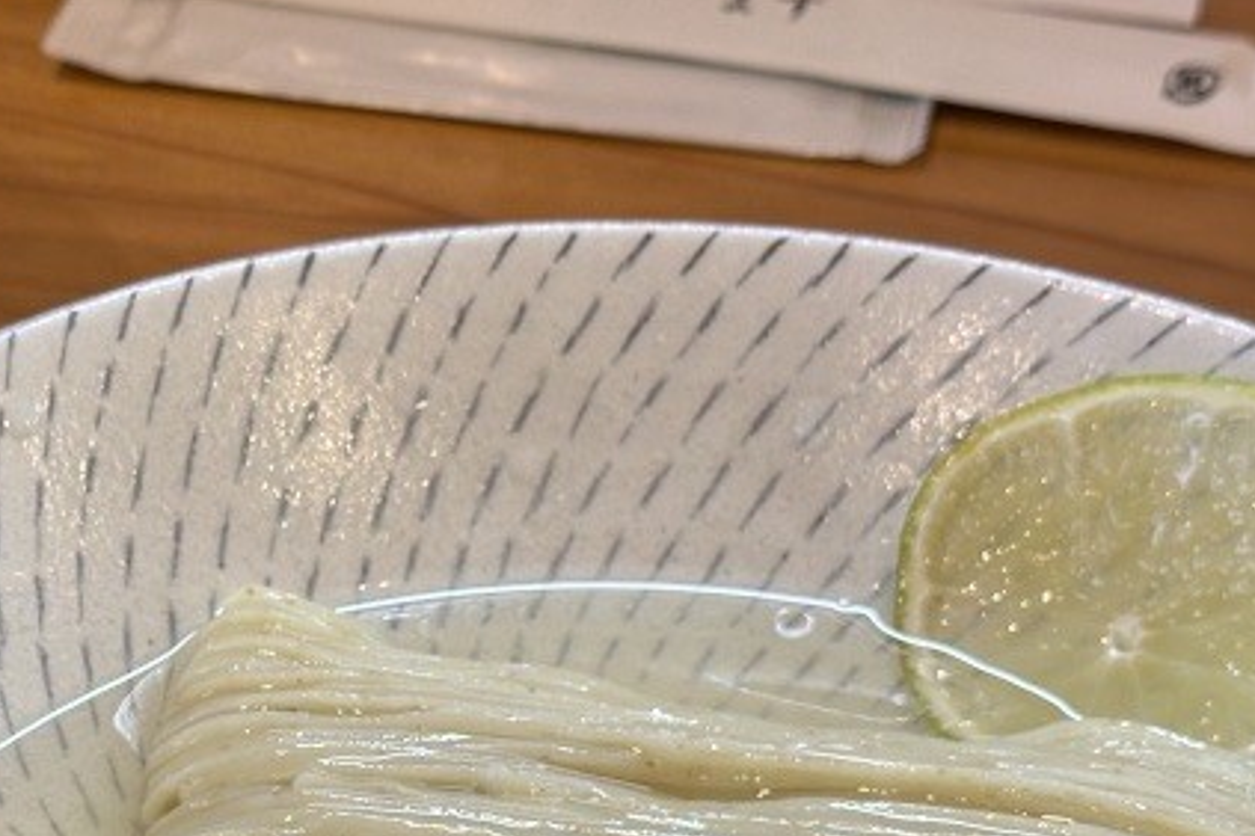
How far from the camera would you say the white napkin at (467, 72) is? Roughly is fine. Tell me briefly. About 57 cm from the camera.
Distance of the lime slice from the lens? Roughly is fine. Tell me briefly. 44 cm.
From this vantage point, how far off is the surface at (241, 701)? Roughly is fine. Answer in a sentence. Its depth is about 42 cm.
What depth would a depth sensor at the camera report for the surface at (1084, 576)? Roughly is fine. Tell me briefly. Approximately 44 cm.
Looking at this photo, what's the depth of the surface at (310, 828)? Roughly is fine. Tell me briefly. Looks like 41 cm.
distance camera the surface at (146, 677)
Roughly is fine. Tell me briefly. Maybe 44 cm.
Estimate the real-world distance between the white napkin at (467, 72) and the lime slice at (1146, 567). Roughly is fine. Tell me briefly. Around 17 cm, point to point.
